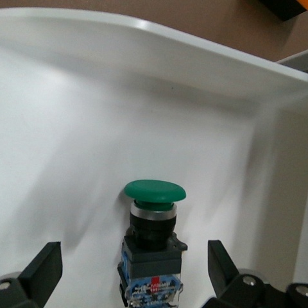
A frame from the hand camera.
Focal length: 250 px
which direction should the robot hand go, and how much, to face the green-capped button seen at column 153, row 240 straight on

right by 0.5 inches, up by 0.2 inches

